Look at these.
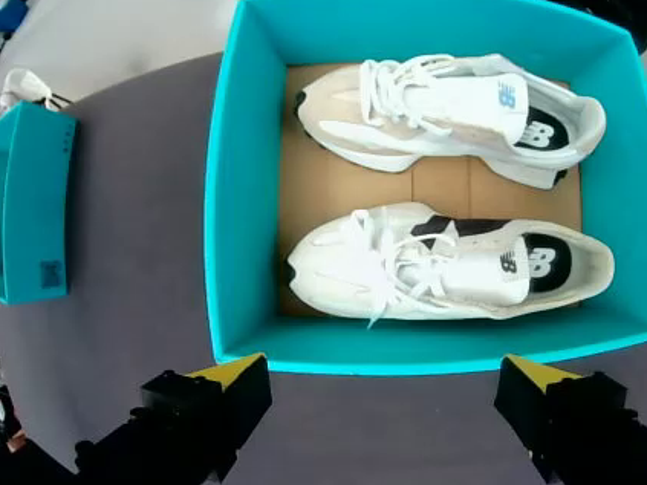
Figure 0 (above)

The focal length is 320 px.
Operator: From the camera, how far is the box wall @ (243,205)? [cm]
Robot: 26.4 centimetres
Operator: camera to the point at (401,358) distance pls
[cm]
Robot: 20.7 centimetres
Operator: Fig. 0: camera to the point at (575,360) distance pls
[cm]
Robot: 29.0 centimetres
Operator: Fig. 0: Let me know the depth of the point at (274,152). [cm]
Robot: 33.0 centimetres
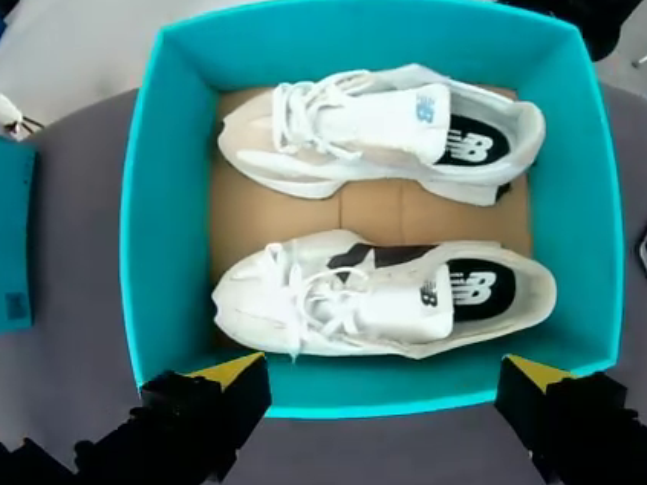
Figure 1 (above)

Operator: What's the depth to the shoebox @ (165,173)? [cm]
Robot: 25.2 centimetres
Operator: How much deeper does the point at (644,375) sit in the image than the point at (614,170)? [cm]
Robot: 10.1 centimetres
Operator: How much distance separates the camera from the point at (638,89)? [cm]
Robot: 93.8 centimetres
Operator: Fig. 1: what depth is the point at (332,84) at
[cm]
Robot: 23.3 centimetres
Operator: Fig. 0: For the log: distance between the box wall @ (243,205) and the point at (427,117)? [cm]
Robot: 16.4 centimetres
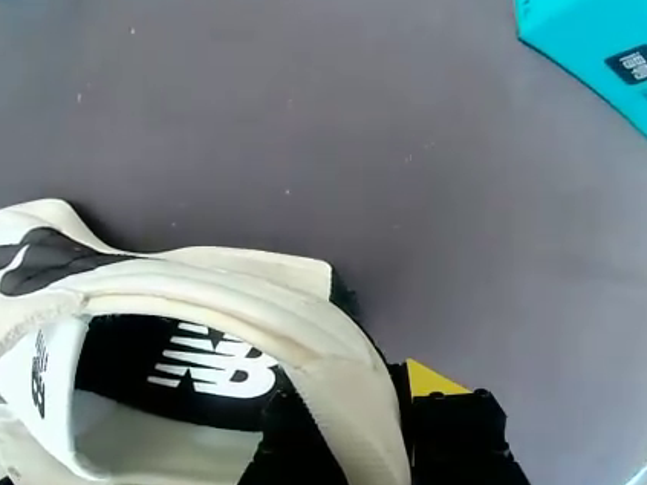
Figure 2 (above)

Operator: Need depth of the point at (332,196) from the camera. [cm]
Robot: 17.8 centimetres
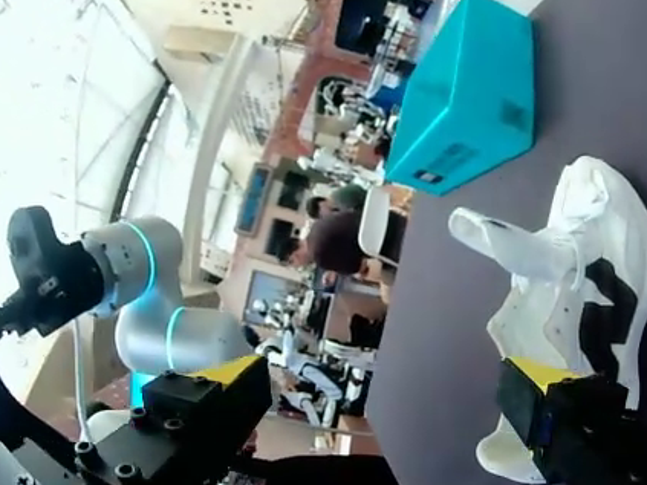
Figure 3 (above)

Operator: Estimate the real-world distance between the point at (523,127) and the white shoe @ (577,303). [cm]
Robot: 32.1 centimetres
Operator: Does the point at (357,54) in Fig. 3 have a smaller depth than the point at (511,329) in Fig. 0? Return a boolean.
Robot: false
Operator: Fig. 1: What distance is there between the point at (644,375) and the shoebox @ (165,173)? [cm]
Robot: 66.2 centimetres
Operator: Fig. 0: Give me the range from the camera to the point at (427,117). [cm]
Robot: 22.5 centimetres
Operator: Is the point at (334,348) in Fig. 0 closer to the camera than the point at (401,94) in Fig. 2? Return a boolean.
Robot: false
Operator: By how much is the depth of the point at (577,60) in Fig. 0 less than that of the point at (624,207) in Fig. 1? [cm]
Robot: 5.8 centimetres
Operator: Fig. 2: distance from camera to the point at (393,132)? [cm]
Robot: 18.3 centimetres
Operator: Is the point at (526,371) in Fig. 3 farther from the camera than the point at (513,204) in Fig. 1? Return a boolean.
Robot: false
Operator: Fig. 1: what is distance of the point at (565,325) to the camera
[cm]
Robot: 23.1 centimetres
